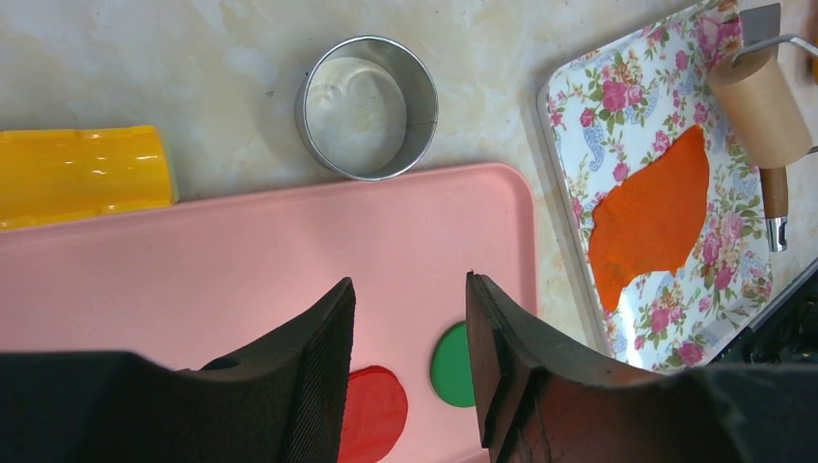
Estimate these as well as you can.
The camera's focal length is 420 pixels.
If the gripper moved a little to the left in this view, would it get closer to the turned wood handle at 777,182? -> no
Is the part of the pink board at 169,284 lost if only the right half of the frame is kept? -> yes
